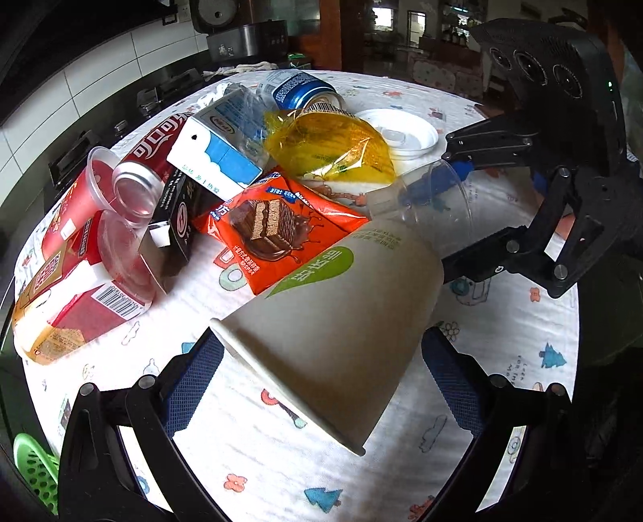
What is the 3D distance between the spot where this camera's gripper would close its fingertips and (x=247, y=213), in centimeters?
7.8

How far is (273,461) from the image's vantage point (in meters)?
0.089

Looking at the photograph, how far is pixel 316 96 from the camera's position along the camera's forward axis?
7.49 inches

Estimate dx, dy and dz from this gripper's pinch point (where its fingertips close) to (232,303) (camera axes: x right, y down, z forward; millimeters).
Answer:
(-55, -8, 10)

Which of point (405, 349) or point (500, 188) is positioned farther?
point (500, 188)

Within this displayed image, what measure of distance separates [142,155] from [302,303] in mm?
182

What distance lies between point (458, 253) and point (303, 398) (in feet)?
0.326

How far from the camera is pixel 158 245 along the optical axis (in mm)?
129

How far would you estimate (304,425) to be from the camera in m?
0.101

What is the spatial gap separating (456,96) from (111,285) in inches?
22.67

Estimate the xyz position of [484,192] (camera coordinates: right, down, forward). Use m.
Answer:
(0.151, -0.063, 0.191)

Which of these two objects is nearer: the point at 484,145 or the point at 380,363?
the point at 380,363

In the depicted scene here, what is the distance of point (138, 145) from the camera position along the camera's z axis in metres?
0.151

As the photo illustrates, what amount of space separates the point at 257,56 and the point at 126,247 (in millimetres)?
911

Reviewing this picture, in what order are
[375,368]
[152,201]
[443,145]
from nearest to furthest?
1. [375,368]
2. [152,201]
3. [443,145]

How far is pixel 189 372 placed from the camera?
74mm

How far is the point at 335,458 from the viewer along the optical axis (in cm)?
9.0

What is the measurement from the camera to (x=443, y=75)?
248.6cm

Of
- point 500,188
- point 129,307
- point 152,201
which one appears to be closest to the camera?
point 129,307

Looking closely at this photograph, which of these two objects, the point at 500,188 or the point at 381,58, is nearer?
the point at 500,188

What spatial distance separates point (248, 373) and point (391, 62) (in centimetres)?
459.1

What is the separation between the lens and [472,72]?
2.255m

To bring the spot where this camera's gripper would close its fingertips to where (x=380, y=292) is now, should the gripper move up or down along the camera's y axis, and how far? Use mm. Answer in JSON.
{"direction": "up", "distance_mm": 24}

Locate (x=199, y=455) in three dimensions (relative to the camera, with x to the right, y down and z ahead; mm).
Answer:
(-66, 104, 88)

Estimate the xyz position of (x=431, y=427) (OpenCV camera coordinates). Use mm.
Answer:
(54, 85, 95)

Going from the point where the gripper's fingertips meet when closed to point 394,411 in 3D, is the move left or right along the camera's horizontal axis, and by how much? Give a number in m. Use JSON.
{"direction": "right", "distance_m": 0.035}

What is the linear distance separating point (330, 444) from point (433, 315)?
0.090 m
